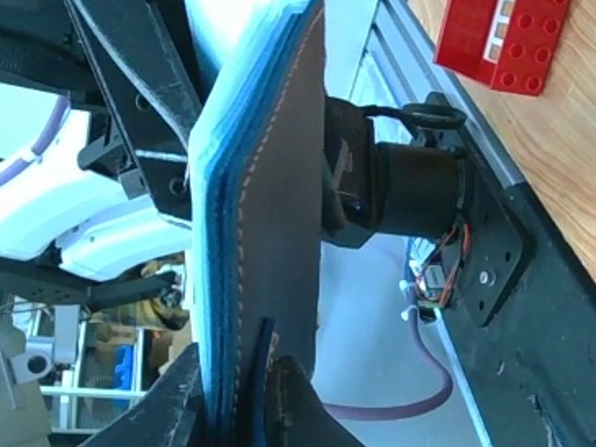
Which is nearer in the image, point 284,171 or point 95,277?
point 284,171

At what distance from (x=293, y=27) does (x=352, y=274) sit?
616mm

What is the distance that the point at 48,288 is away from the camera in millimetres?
565

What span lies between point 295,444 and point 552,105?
1.216 ft

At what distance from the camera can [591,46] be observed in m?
0.386

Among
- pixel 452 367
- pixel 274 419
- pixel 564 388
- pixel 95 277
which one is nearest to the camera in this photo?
pixel 274 419

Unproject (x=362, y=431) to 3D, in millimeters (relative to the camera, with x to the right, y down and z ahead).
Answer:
(60, 193, 641)

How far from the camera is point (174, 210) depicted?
24.3 cm

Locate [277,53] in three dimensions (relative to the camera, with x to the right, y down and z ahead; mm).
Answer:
(-3, -27, 113)

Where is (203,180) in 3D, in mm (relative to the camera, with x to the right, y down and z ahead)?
(-12, -5, 93)

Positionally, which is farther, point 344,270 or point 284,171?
point 344,270

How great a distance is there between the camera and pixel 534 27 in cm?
41.0

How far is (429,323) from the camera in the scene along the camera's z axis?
0.531 meters

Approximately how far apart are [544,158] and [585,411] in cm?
14.7

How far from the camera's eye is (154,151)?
232 millimetres

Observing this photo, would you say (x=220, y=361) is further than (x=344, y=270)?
No

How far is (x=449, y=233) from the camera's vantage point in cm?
48.9

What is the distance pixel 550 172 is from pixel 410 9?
0.301 meters

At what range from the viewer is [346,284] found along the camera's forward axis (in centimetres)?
74.7

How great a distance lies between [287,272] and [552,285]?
29.9 cm

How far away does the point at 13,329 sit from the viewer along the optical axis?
0.883m

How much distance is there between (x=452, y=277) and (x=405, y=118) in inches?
4.81

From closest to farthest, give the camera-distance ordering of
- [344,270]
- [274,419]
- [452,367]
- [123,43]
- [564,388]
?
[274,419], [123,43], [564,388], [452,367], [344,270]
